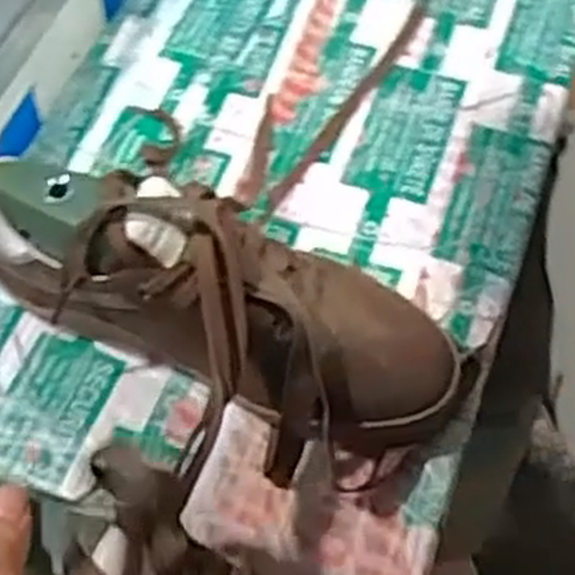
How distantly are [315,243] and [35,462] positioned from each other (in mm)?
208

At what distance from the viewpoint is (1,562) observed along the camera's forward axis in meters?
0.350

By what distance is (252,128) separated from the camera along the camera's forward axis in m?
0.643

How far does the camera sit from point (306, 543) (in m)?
0.493

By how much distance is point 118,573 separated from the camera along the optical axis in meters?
0.377

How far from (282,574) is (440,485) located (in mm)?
94

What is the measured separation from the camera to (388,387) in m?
0.495

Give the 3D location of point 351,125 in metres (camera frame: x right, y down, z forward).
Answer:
(0.040, -0.104, 0.645)

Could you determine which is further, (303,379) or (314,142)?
(314,142)

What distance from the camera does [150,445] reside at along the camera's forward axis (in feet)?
1.714

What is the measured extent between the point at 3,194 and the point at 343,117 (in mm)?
244

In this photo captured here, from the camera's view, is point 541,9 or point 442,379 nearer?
point 442,379

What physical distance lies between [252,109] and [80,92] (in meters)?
0.118

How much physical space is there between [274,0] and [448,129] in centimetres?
16.6

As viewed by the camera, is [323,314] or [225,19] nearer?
[323,314]

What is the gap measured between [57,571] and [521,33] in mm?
482

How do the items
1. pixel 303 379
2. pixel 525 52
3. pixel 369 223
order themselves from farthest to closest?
1. pixel 525 52
2. pixel 369 223
3. pixel 303 379

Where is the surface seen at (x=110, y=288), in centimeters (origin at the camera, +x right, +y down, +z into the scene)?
(-8.7, 0.1, 48.4)

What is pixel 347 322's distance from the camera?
0.503 m

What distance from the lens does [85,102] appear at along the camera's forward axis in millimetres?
653

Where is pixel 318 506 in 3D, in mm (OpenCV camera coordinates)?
(15, 111, 502)

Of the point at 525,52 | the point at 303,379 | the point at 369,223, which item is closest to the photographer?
the point at 303,379

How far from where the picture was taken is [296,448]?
50.1 centimetres
